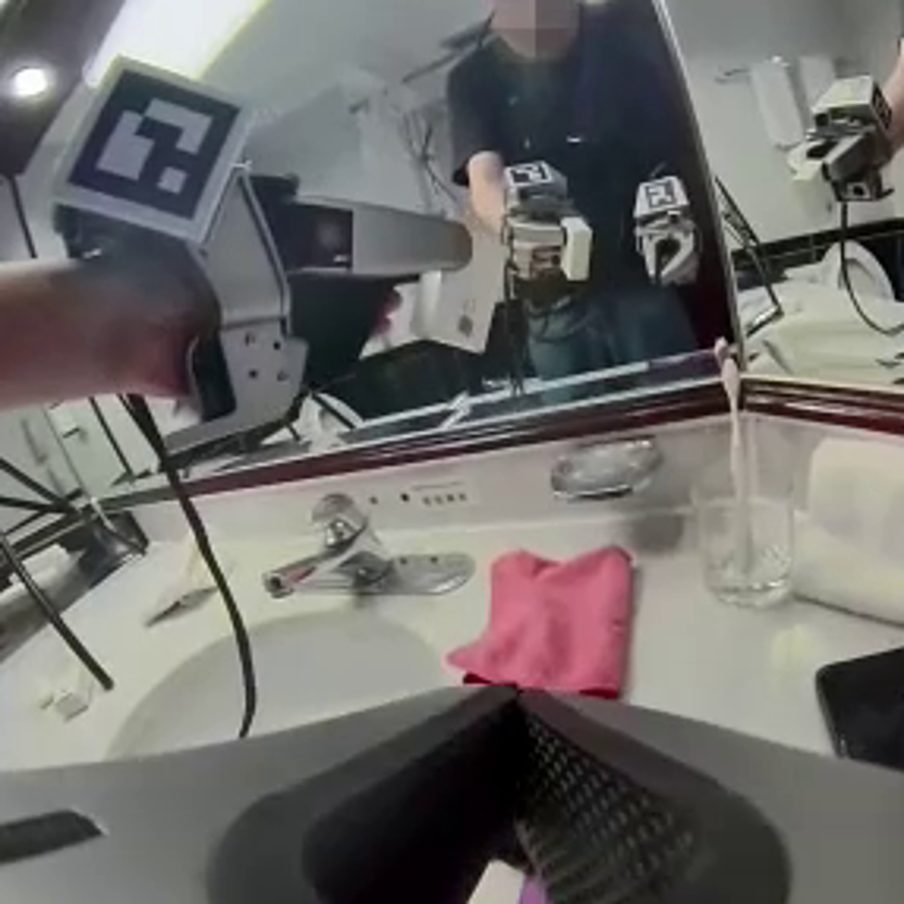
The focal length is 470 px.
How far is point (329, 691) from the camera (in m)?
0.391
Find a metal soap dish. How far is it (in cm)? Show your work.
Pixel: (600, 464)
Endpoints: (551, 478), (660, 463)
Size in pixels = sqrt((660 - 551)**2 + (478 - 463)**2) = 110 px
True size ~ 10.5 cm
Depth = focal length * true size / size in pixels = 470 * 10.5 / 110 = 44.9 cm
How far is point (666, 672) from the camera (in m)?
0.315
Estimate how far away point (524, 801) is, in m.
0.092
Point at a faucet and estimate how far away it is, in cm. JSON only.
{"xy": [354, 562], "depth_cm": 51.1}
